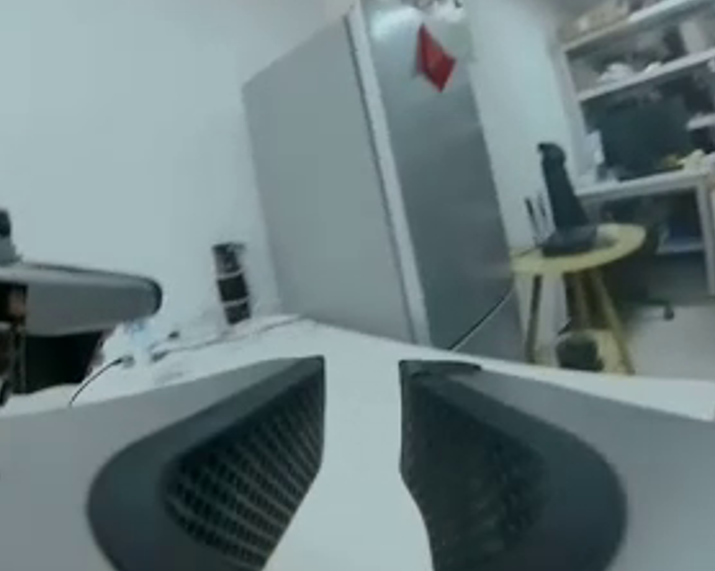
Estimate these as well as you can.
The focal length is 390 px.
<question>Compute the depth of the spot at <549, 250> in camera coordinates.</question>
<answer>52.3 in</answer>
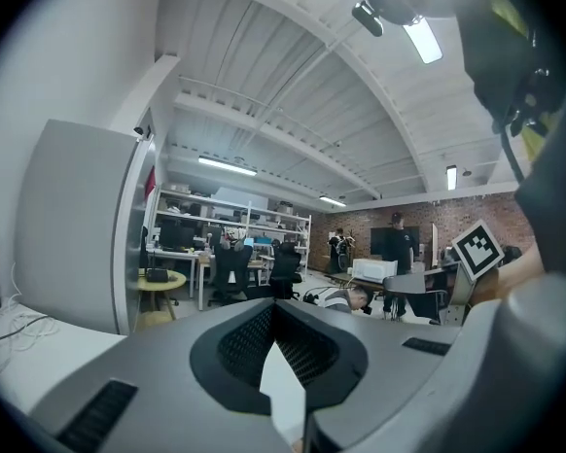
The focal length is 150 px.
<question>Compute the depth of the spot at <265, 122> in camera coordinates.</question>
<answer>78.7 in</answer>
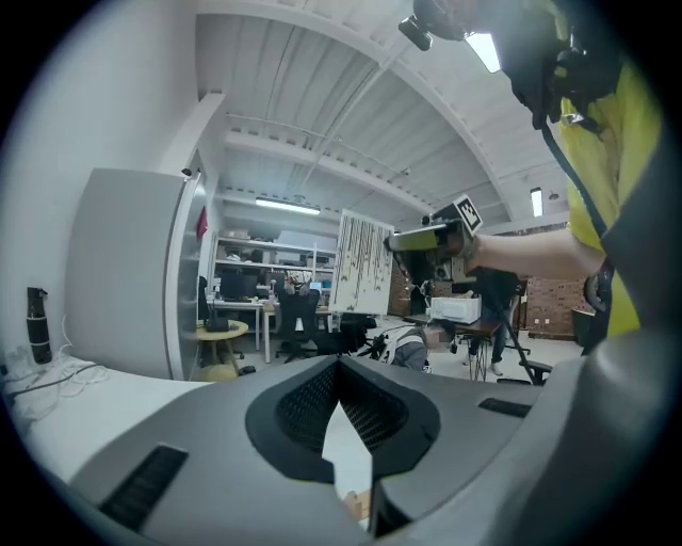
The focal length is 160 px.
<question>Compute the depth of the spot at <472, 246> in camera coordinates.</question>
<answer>8.5 in</answer>
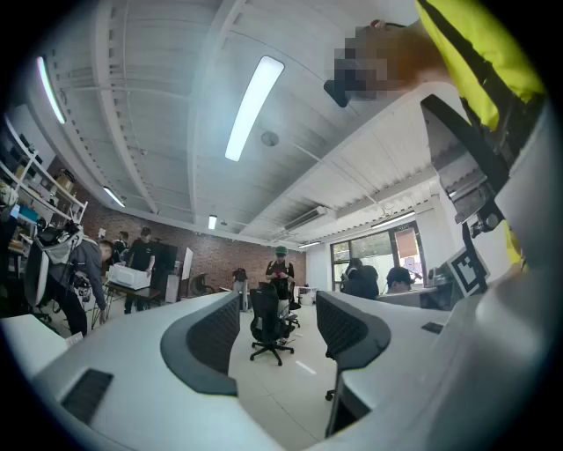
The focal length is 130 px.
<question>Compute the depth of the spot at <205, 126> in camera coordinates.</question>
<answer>55.8 in</answer>
